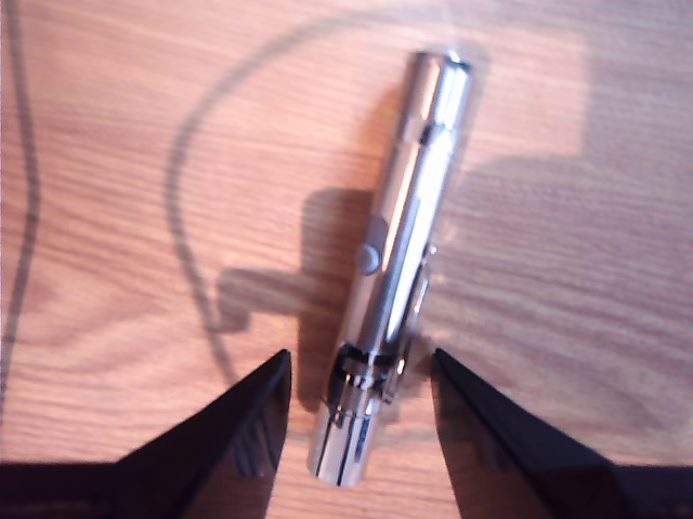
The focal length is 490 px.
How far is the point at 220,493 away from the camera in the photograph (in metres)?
0.081

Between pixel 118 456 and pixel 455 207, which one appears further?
pixel 118 456

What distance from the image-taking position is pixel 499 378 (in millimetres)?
135

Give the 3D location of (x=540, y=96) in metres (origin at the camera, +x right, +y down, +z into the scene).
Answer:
(0.045, -0.040, 0.120)

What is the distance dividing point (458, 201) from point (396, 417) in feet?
0.211

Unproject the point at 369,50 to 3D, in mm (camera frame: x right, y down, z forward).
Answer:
(4, -53, 124)

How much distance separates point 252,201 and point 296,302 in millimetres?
31

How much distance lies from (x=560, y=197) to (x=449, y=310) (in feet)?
0.132

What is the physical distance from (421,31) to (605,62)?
44mm

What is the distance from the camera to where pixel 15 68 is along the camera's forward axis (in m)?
0.141

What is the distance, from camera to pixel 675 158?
118 millimetres

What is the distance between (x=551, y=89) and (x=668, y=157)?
0.032 meters

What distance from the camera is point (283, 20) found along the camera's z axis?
12.6 cm

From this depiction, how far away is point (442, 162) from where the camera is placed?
0.116 m

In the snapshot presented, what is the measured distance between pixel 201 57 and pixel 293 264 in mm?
60

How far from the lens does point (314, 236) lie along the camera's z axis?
0.136m

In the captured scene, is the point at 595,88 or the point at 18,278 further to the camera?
the point at 18,278

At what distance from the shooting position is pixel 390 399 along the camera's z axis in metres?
0.133

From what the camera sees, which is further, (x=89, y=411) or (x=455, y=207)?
(x=89, y=411)

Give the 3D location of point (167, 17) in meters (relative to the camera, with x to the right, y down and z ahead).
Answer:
(-0.049, -0.064, 0.131)

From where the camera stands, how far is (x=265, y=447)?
0.342ft
